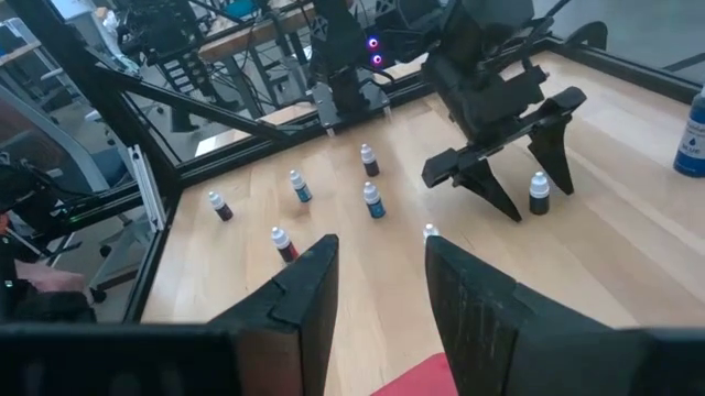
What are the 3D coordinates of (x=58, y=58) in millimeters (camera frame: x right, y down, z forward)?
(-416, -197, 502)

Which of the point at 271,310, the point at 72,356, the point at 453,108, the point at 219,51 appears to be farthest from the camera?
the point at 219,51

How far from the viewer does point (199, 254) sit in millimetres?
497

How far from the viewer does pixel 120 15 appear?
5.567 ft

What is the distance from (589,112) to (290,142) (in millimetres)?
465

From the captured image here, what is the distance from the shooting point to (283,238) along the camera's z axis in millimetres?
415

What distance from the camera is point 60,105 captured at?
4.004 meters

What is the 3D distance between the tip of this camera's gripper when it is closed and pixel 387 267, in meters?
0.276

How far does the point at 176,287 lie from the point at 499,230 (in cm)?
40.0

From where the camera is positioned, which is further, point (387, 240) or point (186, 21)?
point (186, 21)

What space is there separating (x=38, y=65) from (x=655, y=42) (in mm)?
5509

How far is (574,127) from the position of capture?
0.456 metres

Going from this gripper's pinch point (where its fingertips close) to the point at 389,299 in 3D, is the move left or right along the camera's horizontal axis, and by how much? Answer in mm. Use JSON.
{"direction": "right", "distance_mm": 26}

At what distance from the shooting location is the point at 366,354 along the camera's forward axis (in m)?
0.313

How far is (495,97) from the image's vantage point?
0.347 metres

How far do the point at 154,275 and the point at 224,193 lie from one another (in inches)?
6.65

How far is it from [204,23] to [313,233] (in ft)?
6.634

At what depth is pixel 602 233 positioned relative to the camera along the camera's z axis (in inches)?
13.01

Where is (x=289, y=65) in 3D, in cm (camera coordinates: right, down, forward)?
(-53.8, -113.6, 305.9)

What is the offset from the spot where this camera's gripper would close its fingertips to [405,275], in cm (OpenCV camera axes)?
(4.4, 6.1, 25.4)

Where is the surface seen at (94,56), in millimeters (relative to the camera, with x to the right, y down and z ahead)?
(-376, -206, 515)

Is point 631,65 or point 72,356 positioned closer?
point 72,356

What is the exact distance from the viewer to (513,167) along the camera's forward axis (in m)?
0.434

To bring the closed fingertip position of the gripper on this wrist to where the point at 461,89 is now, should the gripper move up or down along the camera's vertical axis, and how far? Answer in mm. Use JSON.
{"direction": "up", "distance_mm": 131}

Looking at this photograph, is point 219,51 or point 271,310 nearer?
point 271,310

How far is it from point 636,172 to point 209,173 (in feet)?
2.072

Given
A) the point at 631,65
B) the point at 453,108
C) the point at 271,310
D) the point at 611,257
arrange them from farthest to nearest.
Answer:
the point at 631,65, the point at 453,108, the point at 611,257, the point at 271,310
